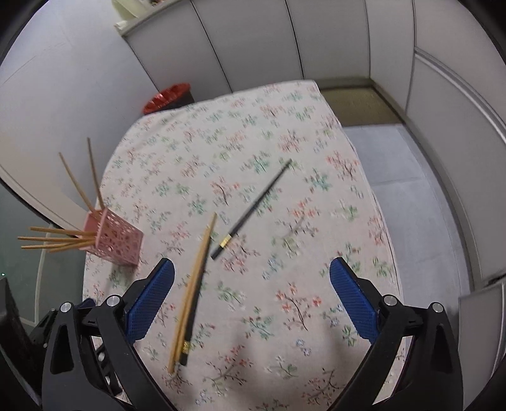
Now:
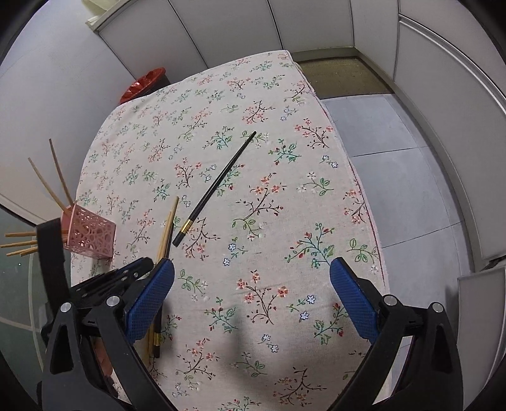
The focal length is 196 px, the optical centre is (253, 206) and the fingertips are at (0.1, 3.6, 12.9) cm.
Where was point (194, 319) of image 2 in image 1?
[229, 327]
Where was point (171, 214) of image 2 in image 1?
[208, 229]
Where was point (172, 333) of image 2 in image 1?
[204, 341]
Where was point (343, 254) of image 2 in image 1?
[367, 270]
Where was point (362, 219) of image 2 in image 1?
[383, 242]
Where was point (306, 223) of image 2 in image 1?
[337, 243]
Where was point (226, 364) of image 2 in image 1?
[260, 370]
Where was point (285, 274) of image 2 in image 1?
[319, 286]
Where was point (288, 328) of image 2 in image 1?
[321, 333]
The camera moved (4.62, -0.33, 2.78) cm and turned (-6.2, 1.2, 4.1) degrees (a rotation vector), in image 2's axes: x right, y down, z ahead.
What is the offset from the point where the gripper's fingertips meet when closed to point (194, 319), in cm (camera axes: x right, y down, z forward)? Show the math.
Match in image 1: (229, 327)
Lens distortion: too large to triangulate
Estimated depth ≈ 19.5 cm
Right of the camera ≈ -7.0 cm
Down from the camera ≈ 13.3 cm
Offset = (right, down, depth) − fingertips = (-7.0, 13.3, 19.5) − (0.1, 3.6, 12.9) = (-7.1, 9.7, 6.6) cm
Between the fingers? no
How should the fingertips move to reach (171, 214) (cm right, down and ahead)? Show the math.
Match in image 1: (208, 229)
Lens distortion: too large to triangulate
Estimated depth ≈ 26.4 cm
Right of the camera ≈ -11.8 cm
Down from the camera ≈ 1.2 cm
Offset = (right, down, depth) − fingertips = (-11.8, 1.2, 26.4) − (0.1, 3.6, 12.9) = (-11.9, -2.4, 13.5) cm
Between the fingers? no
